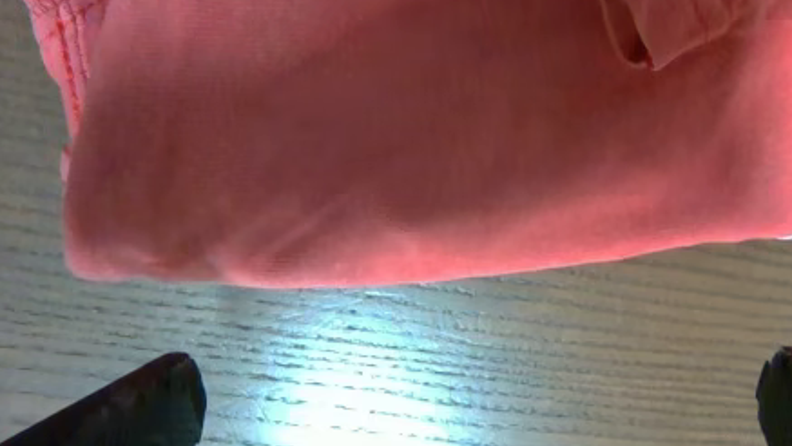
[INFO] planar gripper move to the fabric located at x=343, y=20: 1.2 inches left, 1.8 inches up
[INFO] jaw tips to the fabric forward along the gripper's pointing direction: 2.4 inches
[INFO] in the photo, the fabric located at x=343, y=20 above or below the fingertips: above
